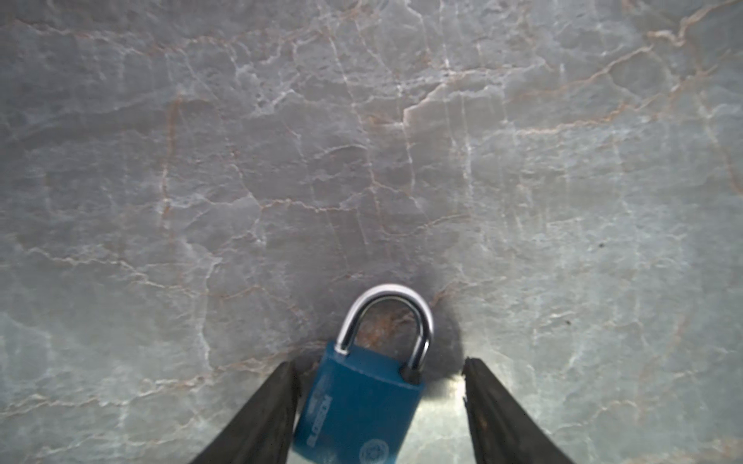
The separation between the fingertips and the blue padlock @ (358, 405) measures 0.9 cm.
